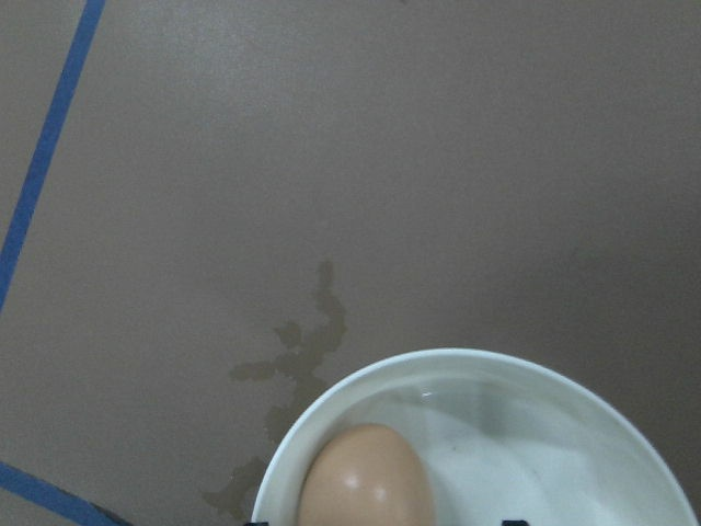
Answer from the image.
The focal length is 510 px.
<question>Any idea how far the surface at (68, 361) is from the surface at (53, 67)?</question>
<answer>~136 millimeters</answer>
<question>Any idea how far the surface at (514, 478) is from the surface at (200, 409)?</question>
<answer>~120 millimeters</answer>
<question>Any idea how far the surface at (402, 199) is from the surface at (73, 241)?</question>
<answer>~144 millimeters</answer>
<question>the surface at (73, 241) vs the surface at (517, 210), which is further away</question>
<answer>the surface at (73, 241)</answer>
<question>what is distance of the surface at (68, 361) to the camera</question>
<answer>~217 millimeters</answer>
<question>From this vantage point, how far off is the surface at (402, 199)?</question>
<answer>~198 millimeters</answer>
